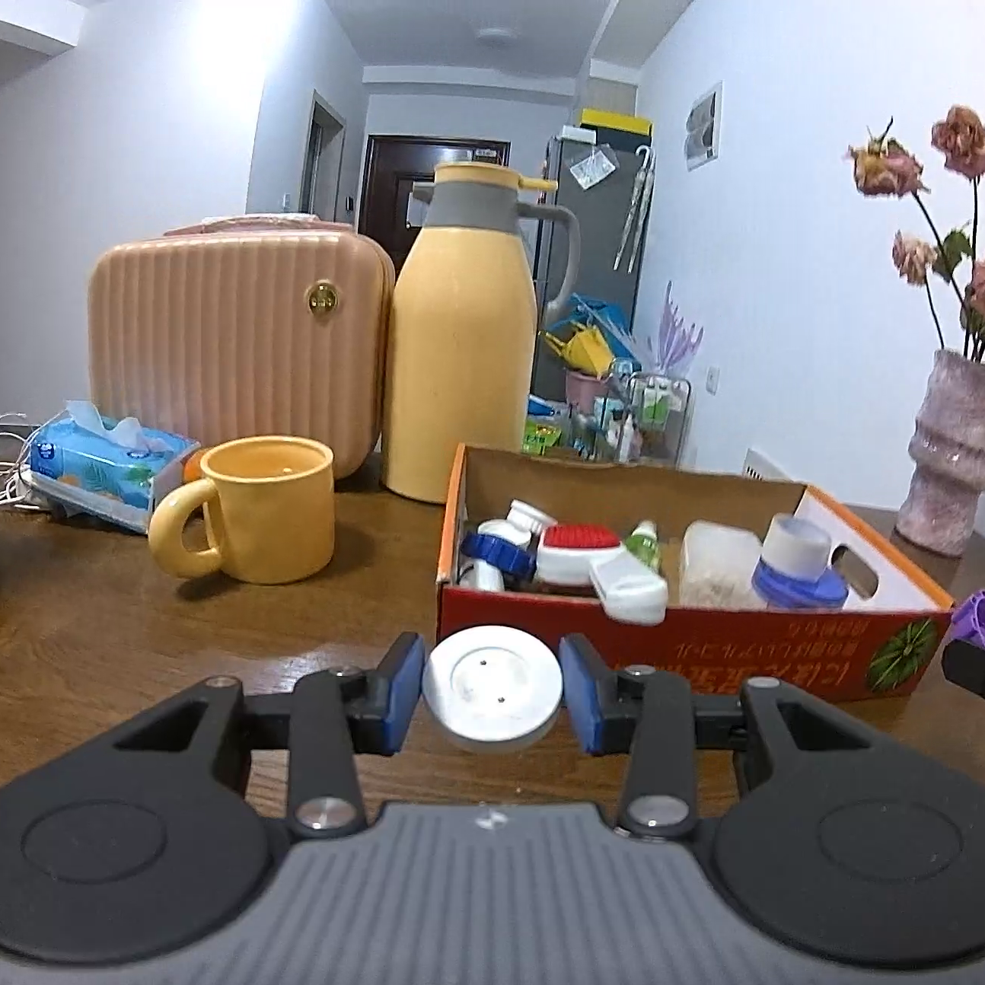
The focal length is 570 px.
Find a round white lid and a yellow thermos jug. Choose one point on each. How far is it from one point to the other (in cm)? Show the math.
Round white lid: at (490, 682), depth: about 14.0 cm
Yellow thermos jug: at (460, 345), depth: about 47.9 cm
Offset in the image plane: about 18.8 cm
Depth offset = 47.9 - 14.0 = 33.9 cm
Straight-line distance = sqrt(offset in the image plane^2 + depth offset^2) = sqrt(18.8^2 + 33.9^2) = 38.8 cm
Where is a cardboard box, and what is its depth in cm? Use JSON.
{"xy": [875, 647], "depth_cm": 27.9}
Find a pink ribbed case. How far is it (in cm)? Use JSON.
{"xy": [211, 345], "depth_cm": 45.9}
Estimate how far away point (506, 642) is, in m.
0.15
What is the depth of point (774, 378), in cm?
143.9
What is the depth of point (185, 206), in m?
2.19
